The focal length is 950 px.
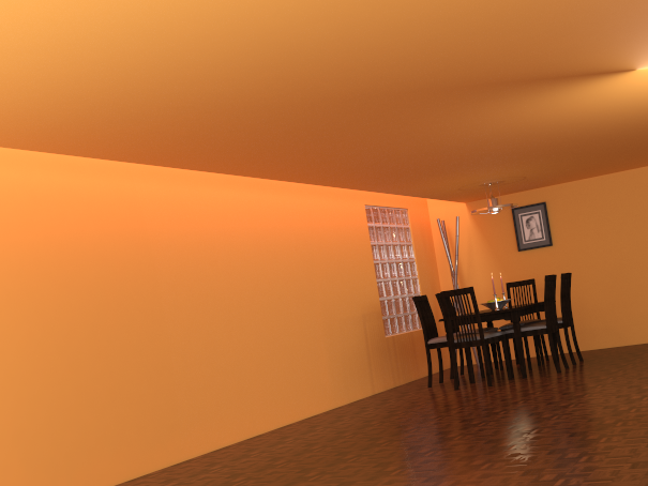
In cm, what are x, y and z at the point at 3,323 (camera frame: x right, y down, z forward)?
(-158, 40, 468)

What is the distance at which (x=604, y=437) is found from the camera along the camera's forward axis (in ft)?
14.0

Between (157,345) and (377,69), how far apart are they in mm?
2529

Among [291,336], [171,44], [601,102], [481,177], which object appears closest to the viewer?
[171,44]

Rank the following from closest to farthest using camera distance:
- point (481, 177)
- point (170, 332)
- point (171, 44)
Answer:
point (171, 44) → point (170, 332) → point (481, 177)

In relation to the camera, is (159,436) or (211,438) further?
(211,438)

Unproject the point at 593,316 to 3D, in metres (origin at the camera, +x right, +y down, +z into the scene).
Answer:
(2.72, 0.74, 9.52)

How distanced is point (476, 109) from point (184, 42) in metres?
2.31

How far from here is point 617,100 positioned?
5513mm

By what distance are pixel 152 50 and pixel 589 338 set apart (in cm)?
725

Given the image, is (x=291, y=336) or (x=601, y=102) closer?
(x=601, y=102)

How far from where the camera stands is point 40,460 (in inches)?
186

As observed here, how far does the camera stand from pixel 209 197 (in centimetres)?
653

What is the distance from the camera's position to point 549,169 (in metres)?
8.35

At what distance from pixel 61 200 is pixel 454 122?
2227 millimetres

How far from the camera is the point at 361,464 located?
4578 mm

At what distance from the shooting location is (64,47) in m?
3.09

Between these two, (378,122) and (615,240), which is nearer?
(378,122)

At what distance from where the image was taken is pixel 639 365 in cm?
723

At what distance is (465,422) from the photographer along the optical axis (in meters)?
5.52

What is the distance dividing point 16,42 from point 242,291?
3859 millimetres

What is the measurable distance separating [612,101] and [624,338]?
4448 millimetres

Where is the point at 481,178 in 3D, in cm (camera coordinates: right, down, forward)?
(135, -55, 819)
